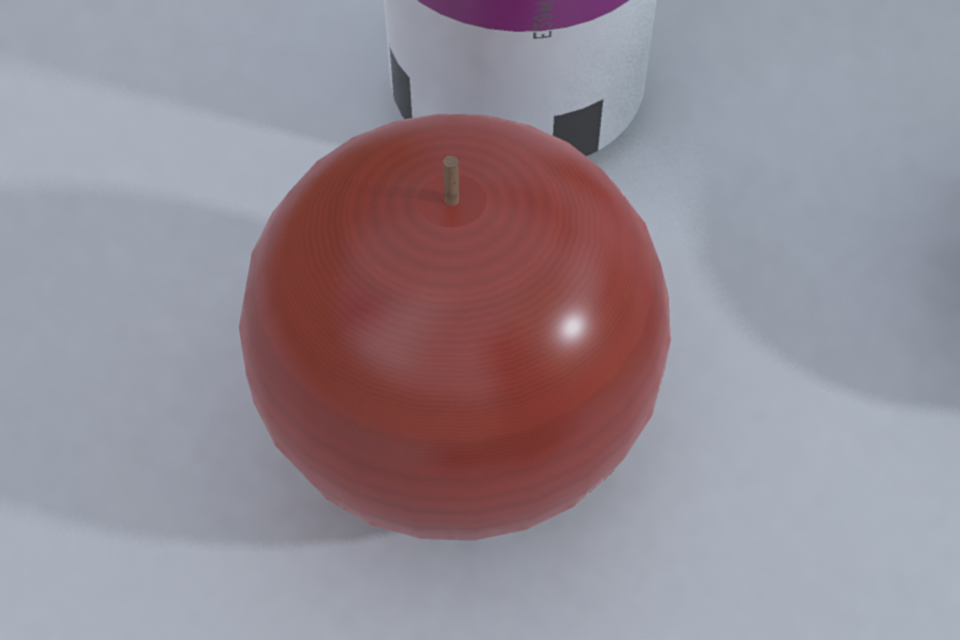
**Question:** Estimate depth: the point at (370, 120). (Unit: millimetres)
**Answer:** 352 mm

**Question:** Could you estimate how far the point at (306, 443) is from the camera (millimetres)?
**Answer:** 243 mm

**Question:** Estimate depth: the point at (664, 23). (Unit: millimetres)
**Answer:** 372 mm

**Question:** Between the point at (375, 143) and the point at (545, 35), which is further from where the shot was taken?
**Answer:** the point at (545, 35)

